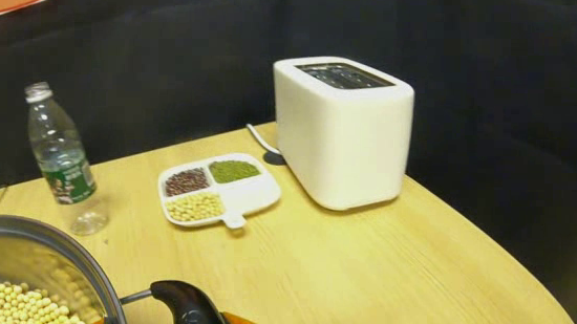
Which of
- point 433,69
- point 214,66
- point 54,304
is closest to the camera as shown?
point 54,304

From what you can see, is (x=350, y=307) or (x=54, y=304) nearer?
(x=54, y=304)

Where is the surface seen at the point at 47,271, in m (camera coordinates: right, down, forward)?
(-0.140, 0.078, 0.154)

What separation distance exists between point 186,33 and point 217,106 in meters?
0.182

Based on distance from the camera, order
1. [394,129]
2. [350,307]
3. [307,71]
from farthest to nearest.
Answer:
1. [307,71]
2. [394,129]
3. [350,307]

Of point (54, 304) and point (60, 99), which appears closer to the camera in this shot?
point (54, 304)

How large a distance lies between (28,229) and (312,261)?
0.265 meters

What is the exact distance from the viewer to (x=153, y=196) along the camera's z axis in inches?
17.20

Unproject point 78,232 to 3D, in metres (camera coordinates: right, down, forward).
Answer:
(-0.262, 0.105, 0.357)

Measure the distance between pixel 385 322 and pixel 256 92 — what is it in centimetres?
55.9

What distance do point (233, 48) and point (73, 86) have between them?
1.053 ft

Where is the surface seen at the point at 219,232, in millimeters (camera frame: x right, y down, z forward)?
(-77, 92, 375)

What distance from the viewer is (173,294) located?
0.128 m

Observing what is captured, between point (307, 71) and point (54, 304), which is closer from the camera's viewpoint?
point (54, 304)

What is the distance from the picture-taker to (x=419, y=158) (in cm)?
90.7

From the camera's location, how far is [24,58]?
0.437m

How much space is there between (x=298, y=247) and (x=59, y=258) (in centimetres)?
25.1

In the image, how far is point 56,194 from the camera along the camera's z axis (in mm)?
326

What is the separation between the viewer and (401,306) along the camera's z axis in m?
0.277

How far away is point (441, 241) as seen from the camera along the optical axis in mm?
353

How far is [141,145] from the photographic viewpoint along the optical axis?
0.628 metres

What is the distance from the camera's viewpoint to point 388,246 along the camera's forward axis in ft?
1.147

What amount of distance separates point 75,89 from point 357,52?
620mm
